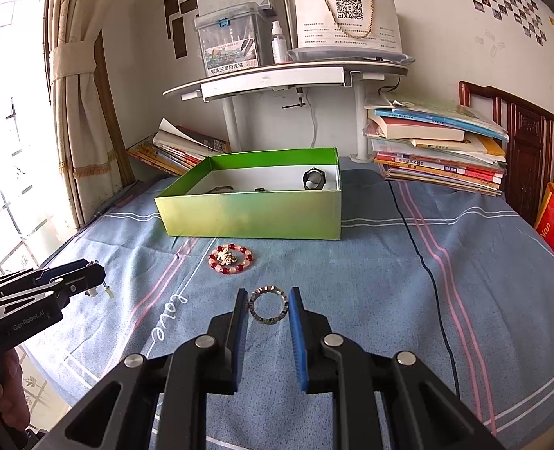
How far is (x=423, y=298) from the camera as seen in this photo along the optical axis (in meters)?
0.208

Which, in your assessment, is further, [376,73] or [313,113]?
[313,113]

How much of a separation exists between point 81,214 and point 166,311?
17.77 inches

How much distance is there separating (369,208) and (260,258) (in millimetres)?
197

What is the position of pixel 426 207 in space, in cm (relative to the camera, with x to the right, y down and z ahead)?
(25.8, -3.3, 35.8)

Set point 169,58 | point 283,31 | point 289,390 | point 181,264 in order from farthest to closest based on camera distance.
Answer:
point 169,58 > point 283,31 > point 181,264 > point 289,390

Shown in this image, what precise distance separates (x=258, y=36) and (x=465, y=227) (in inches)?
21.21

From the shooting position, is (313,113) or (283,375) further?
(313,113)

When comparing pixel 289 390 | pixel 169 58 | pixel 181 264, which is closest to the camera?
pixel 289 390

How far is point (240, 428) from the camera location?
0.131 metres

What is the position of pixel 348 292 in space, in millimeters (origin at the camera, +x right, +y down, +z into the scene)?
(75, 71, 239)

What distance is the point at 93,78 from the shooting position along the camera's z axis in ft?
1.274

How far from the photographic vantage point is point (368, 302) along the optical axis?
0.224m

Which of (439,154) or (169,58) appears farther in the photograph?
(169,58)

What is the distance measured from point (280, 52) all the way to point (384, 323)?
1.762ft

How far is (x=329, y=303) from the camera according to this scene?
23.0 cm

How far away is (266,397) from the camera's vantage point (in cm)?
15.4

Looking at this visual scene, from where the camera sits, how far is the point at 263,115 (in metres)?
0.643

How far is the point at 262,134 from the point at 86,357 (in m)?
0.672

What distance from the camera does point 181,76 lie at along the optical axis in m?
0.604

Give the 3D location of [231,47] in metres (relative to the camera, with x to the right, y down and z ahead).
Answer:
(-0.097, -0.396, 0.423)

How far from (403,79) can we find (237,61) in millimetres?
431

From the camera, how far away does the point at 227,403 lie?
0.494ft
